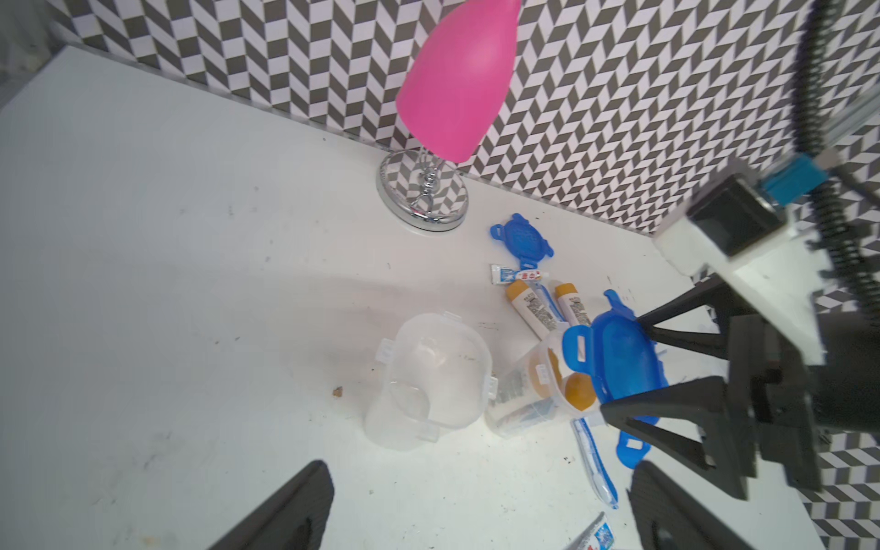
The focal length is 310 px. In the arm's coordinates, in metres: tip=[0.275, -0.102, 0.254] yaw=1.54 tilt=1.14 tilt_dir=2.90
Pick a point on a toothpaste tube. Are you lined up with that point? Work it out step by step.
Toothpaste tube: pixel (505, 276)
Where the gripper would land, going straight down: (354, 510)
Offset right in the picture ≈ 0.170 m
Offset up in the picture ≈ 0.294 m
Picture right, in the arm's axes = (cos(yaw), sin(yaw)) = (cos(1.54), sin(1.54)) = (0.031, 1.000)
Picture up, in the arm's axes = (-sin(yaw), cos(yaw)) = (-1.000, 0.031)
Move = offset right × picture right + offset up × picture up = 0.170 × (0.031, 1.000) + 0.294 × (-1.000, 0.031) = (-0.289, 0.179) m
Goal = tip + move = (0.275, -0.102) + (-0.289, 0.179) = (-0.014, 0.077) m
Length of the move = √((-0.289)² + 0.179²) = 0.340 m
Lined up (within 0.02 m)? 0.340 ≥ 0.02, so no
